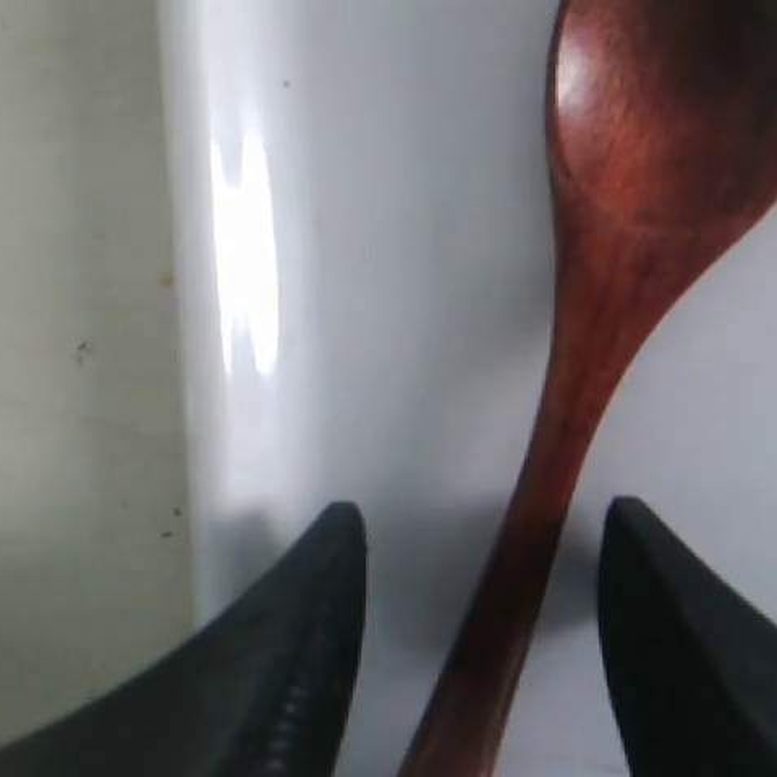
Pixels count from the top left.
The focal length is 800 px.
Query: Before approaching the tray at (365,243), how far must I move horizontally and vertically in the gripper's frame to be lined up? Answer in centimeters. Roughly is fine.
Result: Left: 2 cm, up: 4 cm.
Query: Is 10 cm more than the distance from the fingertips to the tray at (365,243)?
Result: Yes.
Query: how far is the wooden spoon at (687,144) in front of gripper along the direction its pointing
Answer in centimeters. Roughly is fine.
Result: Roughly 2 cm.
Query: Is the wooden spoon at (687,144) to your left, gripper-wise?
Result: No.
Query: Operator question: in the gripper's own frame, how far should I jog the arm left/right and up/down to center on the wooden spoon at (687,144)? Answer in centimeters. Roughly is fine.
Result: Right: 3 cm, up: 6 cm.
